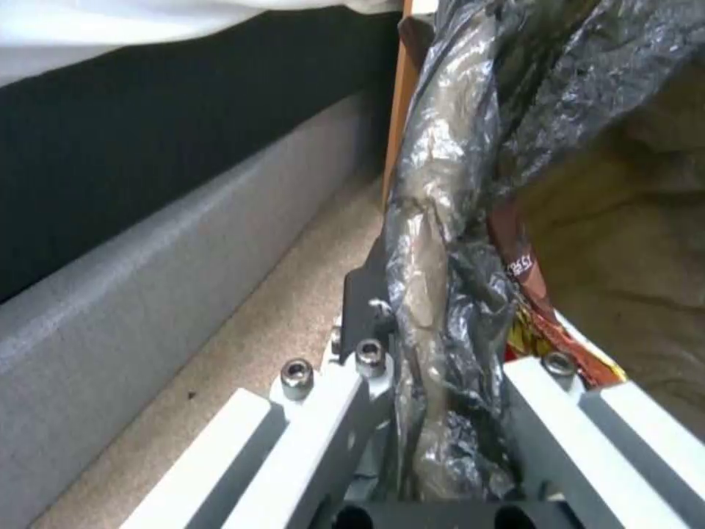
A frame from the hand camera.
What's the distance to the spot at [90, 480] from the camera position? A rough figure will do. Tell me briefly.
From the lens, the spot at [90, 480] is about 323 mm away.
What's the distance to the spot at [28, 118] from the camera position? A rough figure will do. Tell me briefly.
From the lens, the spot at [28, 118] is about 229 mm away.
What's the distance to the spot at [385, 52] from the camera position? A rough figure will do. Tell me briefly.
From the lens, the spot at [385, 52] is about 527 mm away.
What's the distance to the spot at [158, 23] from the camera position? A rough figure will do. Tell me briefly.
From the lens, the spot at [158, 23] is about 256 mm away.
What's the distance to the spot at [525, 120] from the camera position? A rough figure will do. Tell me briefly.
From the lens, the spot at [525, 120] is about 146 mm away.
